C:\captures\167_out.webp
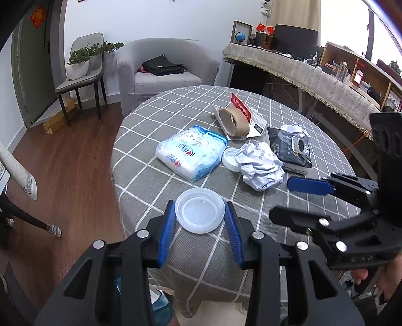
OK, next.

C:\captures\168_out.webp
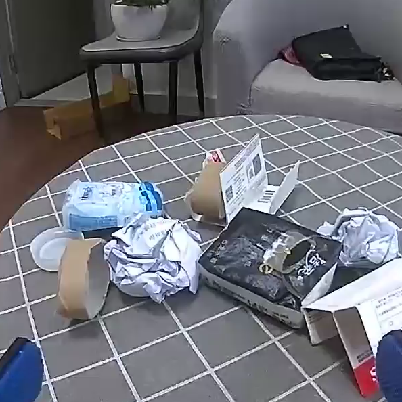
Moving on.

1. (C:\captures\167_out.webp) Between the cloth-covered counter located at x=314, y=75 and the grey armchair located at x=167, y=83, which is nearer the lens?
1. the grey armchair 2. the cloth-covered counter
2. the cloth-covered counter
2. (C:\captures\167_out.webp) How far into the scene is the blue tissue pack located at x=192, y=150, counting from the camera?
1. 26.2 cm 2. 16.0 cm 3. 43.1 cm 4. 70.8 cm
2. 16.0 cm
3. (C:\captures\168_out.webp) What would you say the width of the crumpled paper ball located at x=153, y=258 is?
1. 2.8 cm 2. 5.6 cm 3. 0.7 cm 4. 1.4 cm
2. 5.6 cm
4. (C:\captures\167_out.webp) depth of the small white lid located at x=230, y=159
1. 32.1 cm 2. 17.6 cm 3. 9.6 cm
2. 17.6 cm
